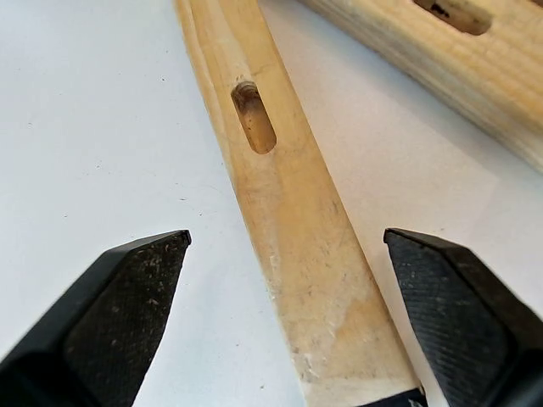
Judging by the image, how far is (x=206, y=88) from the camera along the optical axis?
0.120 meters

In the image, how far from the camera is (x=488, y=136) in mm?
112

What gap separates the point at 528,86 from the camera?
9.2 centimetres

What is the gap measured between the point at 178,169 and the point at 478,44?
0.142 m

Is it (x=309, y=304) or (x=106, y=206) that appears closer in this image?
(x=309, y=304)

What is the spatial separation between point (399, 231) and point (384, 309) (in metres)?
0.028

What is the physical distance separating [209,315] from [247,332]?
0.74 inches

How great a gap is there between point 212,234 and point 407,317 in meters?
0.091

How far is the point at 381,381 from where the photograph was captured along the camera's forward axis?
0.079 m

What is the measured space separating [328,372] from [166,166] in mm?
123

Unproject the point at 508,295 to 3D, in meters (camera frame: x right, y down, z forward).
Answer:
(0.050, 0.016, 0.055)

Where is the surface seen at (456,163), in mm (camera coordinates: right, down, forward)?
(79, -25, 114)

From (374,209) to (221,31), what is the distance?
0.356 feet

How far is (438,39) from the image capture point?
0.333 ft

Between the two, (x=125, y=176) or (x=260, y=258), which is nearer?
(x=260, y=258)

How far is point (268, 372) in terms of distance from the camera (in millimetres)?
109

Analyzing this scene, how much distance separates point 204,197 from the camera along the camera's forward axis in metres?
0.131

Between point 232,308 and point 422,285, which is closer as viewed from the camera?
point 422,285

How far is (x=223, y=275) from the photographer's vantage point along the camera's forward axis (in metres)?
0.120

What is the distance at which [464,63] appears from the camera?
98 millimetres

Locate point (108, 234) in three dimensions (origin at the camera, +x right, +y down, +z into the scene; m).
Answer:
(-0.090, 0.008, 0.136)
